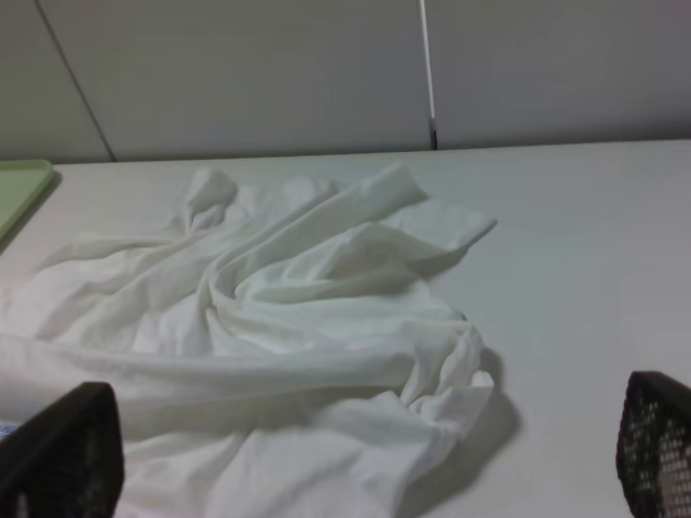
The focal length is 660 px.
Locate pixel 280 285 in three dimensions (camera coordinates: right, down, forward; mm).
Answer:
(-60, 23, 589)

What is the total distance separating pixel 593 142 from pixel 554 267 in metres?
0.215

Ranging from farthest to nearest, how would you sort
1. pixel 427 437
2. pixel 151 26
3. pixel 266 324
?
pixel 151 26
pixel 266 324
pixel 427 437

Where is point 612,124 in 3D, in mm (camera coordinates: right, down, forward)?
(277, -141, 693)

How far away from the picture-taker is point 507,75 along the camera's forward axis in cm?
67.1

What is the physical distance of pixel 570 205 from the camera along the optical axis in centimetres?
61.3

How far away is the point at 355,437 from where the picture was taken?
455 millimetres

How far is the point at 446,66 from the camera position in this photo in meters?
0.675

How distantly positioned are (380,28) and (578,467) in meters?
0.448

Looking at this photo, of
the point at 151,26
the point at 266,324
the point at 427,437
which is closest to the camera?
the point at 427,437

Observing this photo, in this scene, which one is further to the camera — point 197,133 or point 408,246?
point 197,133

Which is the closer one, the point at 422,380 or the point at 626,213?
the point at 422,380

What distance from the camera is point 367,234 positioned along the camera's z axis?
555mm

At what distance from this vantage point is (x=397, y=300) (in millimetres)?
556

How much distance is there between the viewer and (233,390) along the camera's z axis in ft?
1.475

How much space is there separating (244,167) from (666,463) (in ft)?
2.296

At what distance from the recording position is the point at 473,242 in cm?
59.9

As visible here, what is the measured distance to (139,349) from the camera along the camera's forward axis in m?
0.550

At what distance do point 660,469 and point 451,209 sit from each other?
542 millimetres

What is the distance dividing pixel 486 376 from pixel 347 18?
389mm

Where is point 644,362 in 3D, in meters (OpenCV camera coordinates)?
(0.210, 0.072, 0.470)

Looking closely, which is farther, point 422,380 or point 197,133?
point 197,133

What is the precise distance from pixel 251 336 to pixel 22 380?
173 millimetres
